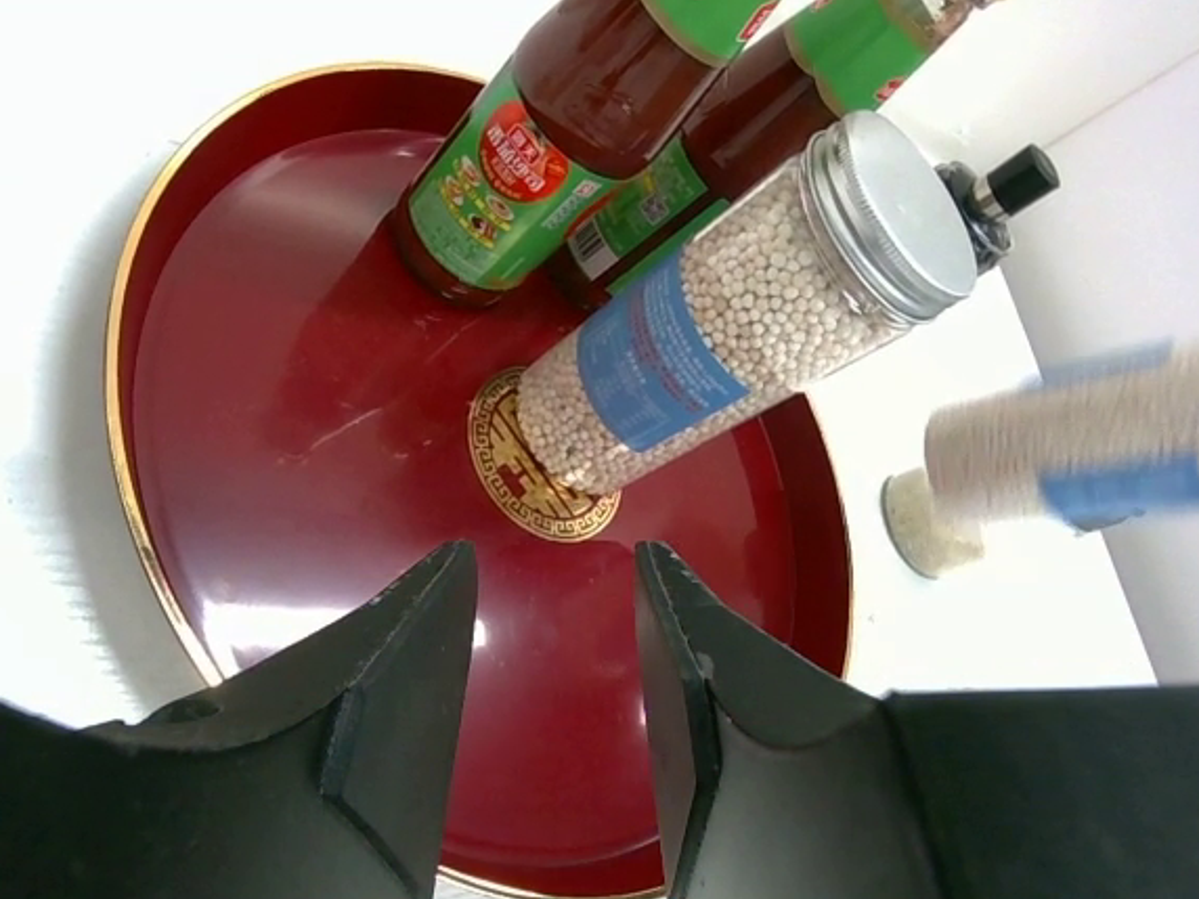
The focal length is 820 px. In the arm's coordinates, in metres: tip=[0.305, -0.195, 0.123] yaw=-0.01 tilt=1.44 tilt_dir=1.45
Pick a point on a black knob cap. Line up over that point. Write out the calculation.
Black knob cap: pixel (1013, 177)
Spot straight below the gripper: (313, 685)
Error right in the image ~ 0.242 m
Error up in the image ~ 0.249 m
Image right, in the arm's axes = (cos(yaw), sin(yaw)) = (cos(-0.01), sin(-0.01)) = (1.000, -0.010)
Image up, in the arm's axes = (-sin(yaw), cos(yaw)) = (0.010, 1.000)
Move = error right * image right + error up * image up = 0.242 * (1.000, -0.010) + 0.249 * (0.010, 1.000) = (0.244, 0.247) m
Goal = tip + move = (0.305, -0.195) + (0.244, 0.247) = (0.549, 0.052) m
Length of the move = sqrt(0.244**2 + 0.247**2) = 0.347 m
Lined up already (within 0.02 m)? 0.347 >= 0.02, so no
